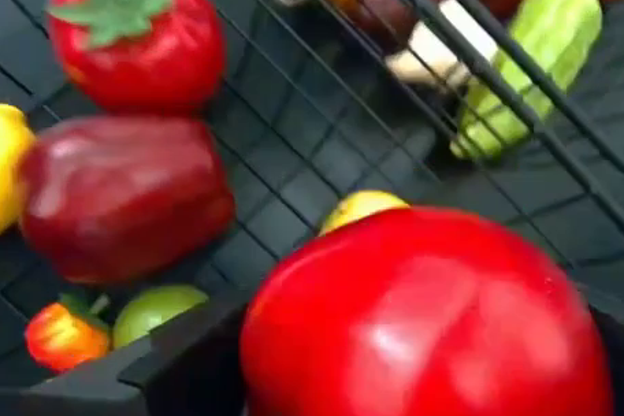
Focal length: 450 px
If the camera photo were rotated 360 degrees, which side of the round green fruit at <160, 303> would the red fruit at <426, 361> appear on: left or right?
right
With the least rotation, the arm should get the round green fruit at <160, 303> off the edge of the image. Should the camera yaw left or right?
right
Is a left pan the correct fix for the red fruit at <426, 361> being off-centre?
no
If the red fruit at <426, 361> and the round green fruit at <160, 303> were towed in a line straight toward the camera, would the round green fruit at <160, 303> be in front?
no
